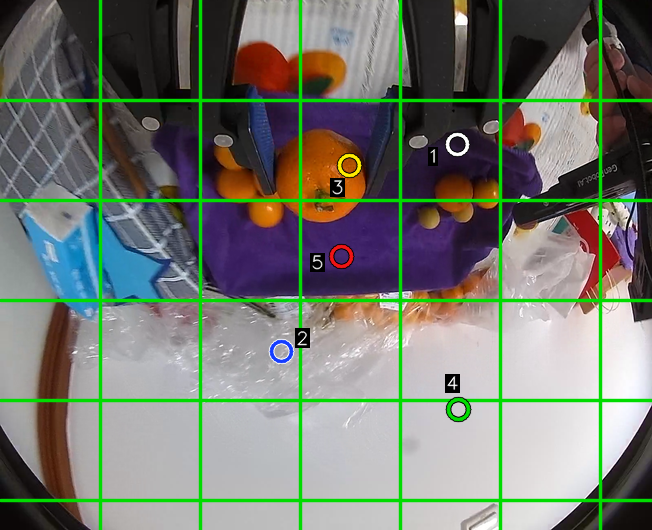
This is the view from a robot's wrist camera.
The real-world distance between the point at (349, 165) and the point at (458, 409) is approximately 0.488 meters.
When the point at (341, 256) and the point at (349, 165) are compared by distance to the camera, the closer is the point at (349, 165).
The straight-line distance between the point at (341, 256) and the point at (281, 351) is 0.174 meters.
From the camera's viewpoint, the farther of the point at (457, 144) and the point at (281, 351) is the point at (281, 351).
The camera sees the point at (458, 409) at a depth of 0.354 meters.
